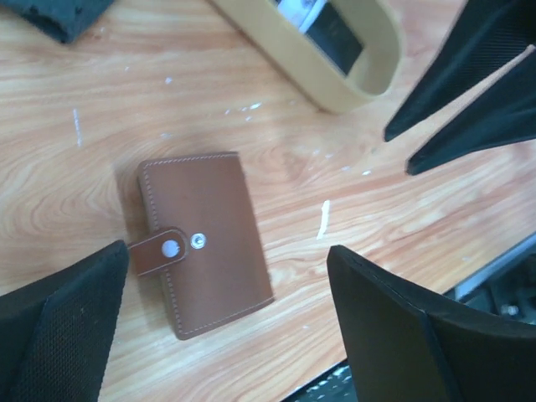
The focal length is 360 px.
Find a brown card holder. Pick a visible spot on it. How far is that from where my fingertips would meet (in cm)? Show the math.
Where the fingertips would meet: pixel (229, 249), depth ≈ 14.9 cm
Brown card holder: pixel (201, 249), depth ≈ 21.6 cm
Forward = object depth - fingertip depth = 21.6 - 14.9 = 6.7 cm
Right of the fingertips ≈ -1.7 cm
Down from the fingertips ≈ 0.8 cm
Distance = √(forward² + right² + down²) = √(6.7² + (-1.7)² + 0.8²) = 7.0 cm
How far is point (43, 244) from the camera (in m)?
0.197
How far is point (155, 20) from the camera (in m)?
0.250
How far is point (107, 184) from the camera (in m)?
0.218
